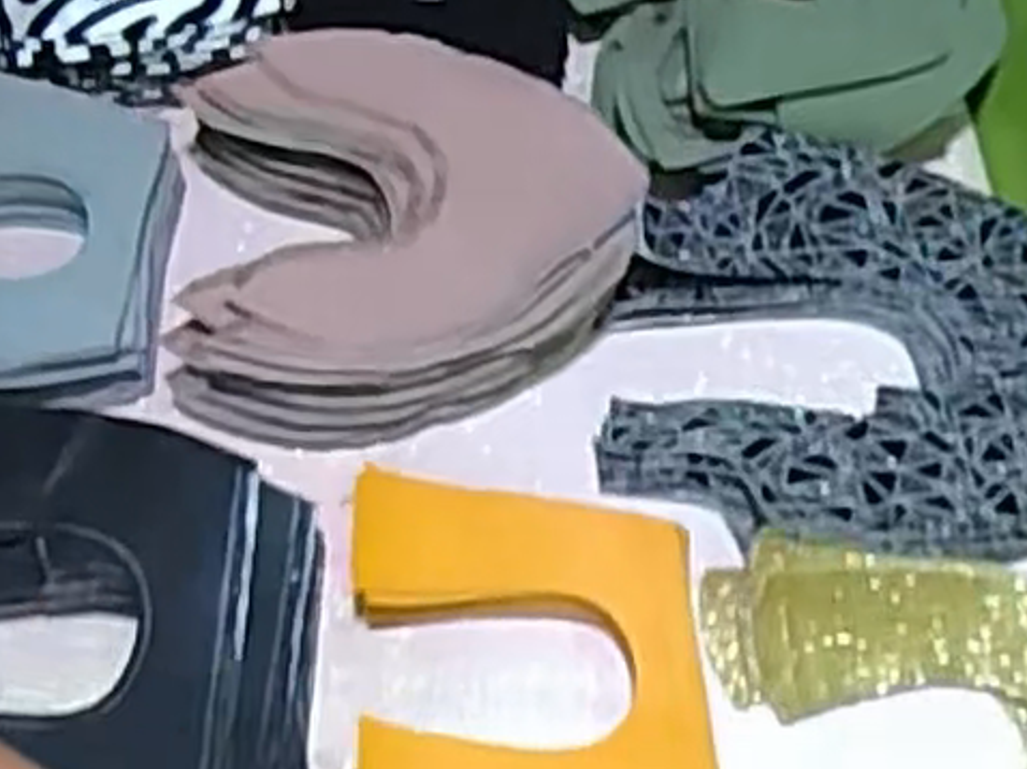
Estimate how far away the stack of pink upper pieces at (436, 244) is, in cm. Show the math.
Edges: (202, 169), (645, 169)
True size ≈ 18.6 cm
Apparent size = 645 - 202 = 443 px
Focal length ≈ 1560 px
Distance from the camera = focal length × true size / apparent size = 1560 × 18.6 / 443 = 65.5 cm
